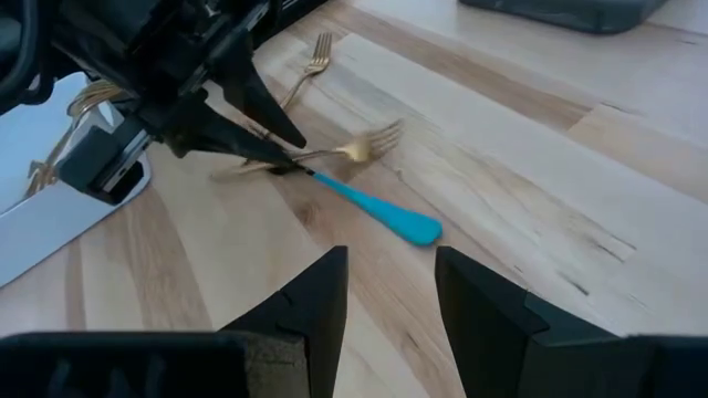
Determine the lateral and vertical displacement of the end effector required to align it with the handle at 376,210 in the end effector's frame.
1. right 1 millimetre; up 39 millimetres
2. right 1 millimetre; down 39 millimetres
2.
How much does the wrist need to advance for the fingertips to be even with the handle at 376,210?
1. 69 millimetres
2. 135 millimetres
2.
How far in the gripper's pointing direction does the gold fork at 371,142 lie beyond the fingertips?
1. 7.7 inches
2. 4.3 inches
1.
